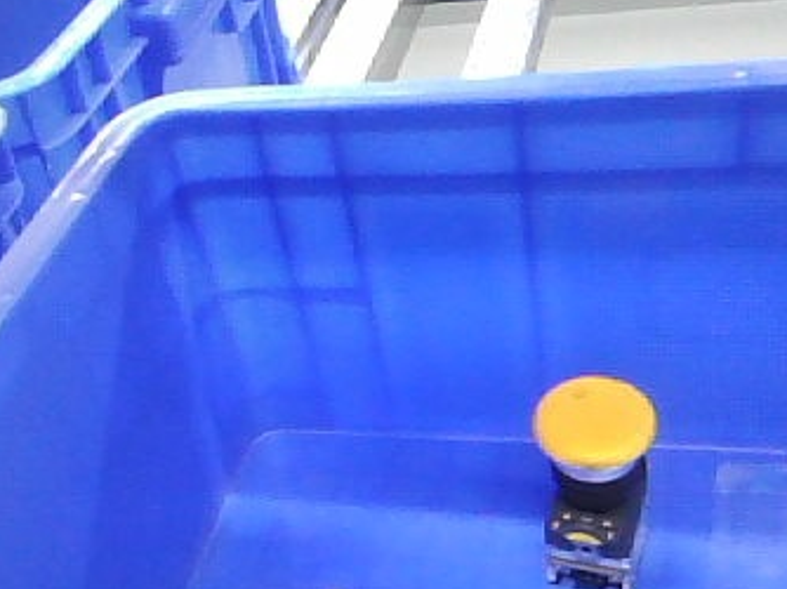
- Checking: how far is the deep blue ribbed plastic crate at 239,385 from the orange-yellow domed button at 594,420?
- I'd say 15.9 cm.
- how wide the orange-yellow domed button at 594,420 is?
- 3.6 cm, roughly.
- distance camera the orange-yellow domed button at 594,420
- It's 35.9 cm away.
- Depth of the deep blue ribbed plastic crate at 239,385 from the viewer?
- Its depth is about 46.4 cm.
